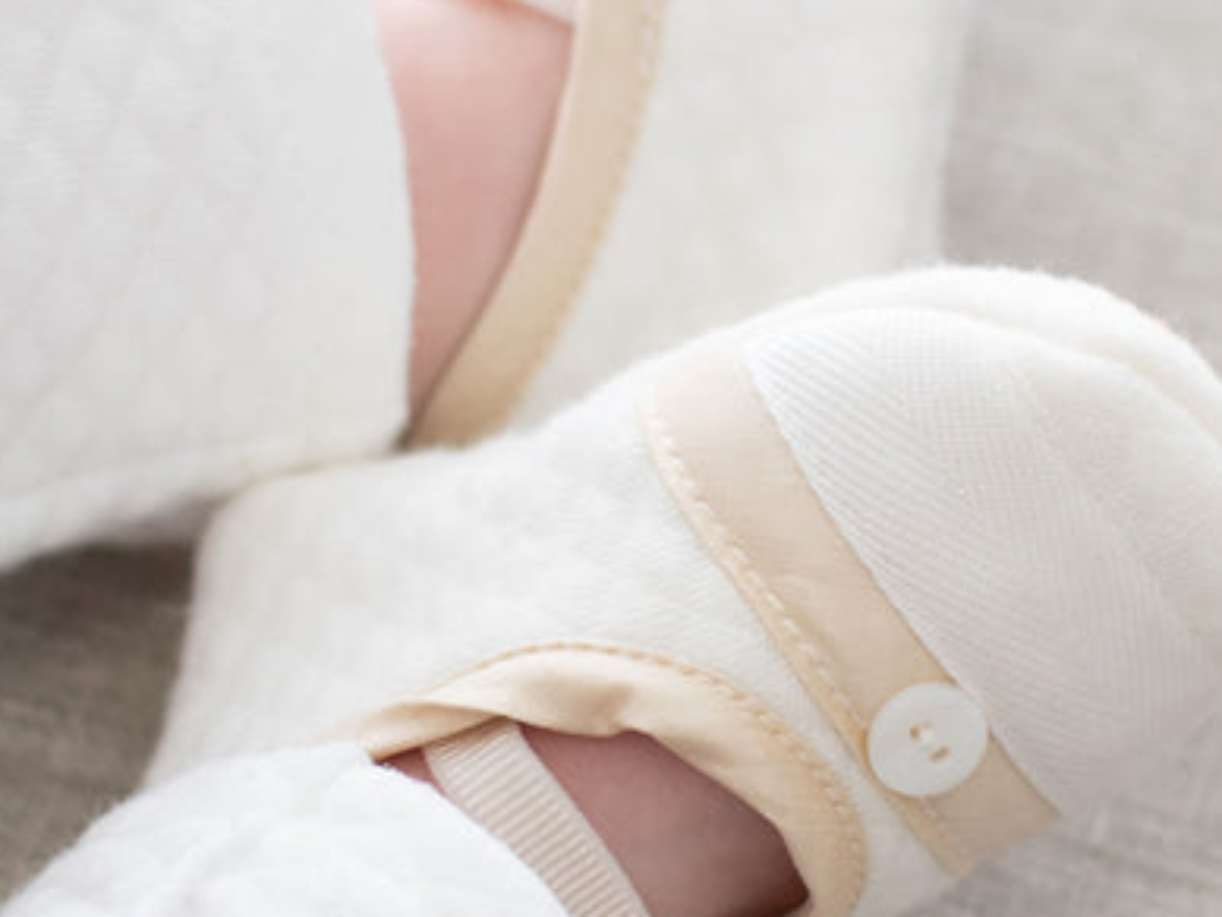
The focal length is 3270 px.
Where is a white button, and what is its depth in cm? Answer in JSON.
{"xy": [927, 738], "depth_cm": 29.0}
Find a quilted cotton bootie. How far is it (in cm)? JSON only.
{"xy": [788, 590], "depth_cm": 28.9}
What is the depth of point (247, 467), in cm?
31.1
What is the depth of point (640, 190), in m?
0.327
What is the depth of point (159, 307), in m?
0.297
